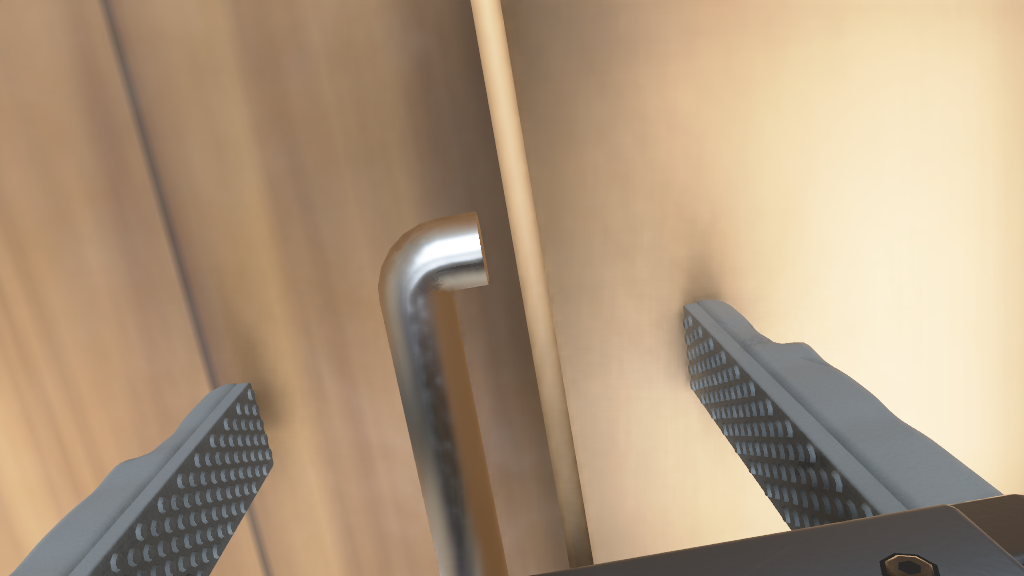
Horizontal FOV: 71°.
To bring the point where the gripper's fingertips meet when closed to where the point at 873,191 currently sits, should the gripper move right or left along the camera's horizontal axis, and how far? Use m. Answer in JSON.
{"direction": "right", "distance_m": 0.099}

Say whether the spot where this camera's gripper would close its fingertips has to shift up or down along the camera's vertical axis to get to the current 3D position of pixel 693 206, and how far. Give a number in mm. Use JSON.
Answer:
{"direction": "up", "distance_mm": 45}

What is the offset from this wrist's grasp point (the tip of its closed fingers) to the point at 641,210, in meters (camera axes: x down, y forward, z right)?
(-0.044, -0.008, 0.041)

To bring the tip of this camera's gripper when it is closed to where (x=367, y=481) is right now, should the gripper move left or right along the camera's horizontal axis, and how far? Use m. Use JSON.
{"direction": "left", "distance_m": 0.032}

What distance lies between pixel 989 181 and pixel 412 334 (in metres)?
0.152

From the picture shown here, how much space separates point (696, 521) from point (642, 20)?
0.428ft

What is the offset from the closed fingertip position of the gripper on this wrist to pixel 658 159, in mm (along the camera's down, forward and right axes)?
(-56, -11, 45)

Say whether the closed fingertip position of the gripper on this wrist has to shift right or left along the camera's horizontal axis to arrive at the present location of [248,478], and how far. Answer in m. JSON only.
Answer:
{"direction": "left", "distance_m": 0.053}

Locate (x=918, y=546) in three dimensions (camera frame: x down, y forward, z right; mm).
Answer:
(24, 66, 38)

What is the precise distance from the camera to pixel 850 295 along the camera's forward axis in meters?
0.182

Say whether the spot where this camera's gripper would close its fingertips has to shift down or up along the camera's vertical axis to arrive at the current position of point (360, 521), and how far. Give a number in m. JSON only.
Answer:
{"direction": "down", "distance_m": 0.043}

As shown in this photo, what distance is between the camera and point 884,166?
175mm

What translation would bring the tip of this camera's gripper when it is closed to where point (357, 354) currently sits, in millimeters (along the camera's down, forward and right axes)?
(-7, 14, -33)

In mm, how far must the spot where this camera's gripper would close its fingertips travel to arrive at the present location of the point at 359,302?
40

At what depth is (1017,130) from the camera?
17.3 cm

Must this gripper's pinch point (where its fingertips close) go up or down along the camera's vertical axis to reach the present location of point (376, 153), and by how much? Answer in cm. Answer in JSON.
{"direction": "up", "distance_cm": 6.0}

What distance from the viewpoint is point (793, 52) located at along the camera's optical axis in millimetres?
168

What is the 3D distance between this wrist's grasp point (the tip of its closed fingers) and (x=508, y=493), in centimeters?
4.4

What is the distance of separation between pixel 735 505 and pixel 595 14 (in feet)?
0.434

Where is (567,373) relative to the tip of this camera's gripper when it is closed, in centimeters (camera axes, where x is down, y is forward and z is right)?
(-0.3, 0.0, 2.4)
